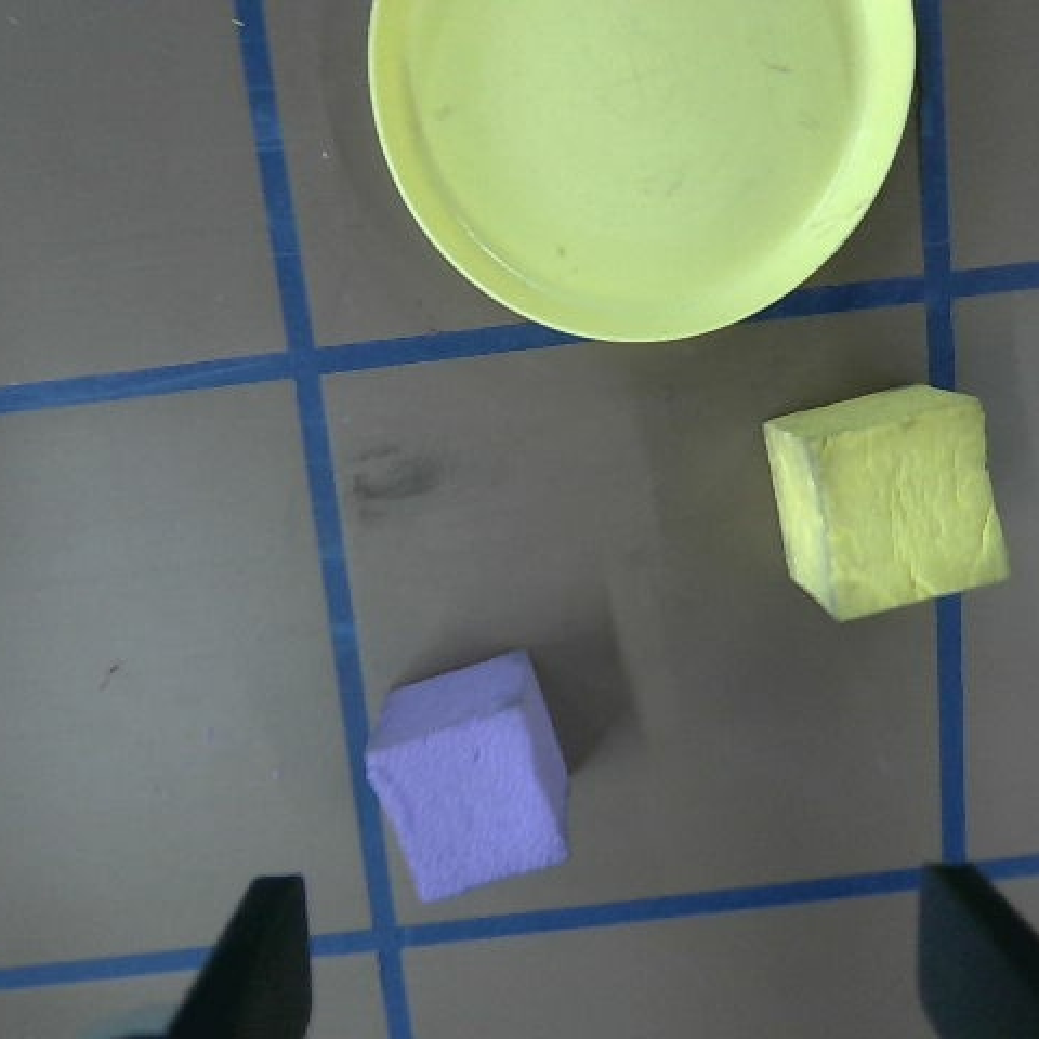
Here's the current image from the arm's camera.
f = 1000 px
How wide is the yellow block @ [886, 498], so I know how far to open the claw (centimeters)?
7.5 centimeters or so.

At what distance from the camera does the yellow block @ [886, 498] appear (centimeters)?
Depth: 32.3 centimeters.

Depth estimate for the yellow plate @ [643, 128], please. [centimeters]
Approximately 35.5 centimeters.

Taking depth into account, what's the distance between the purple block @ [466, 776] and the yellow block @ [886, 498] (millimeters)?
Straight line: 166 millimeters.

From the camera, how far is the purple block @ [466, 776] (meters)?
Close to 0.337 meters.

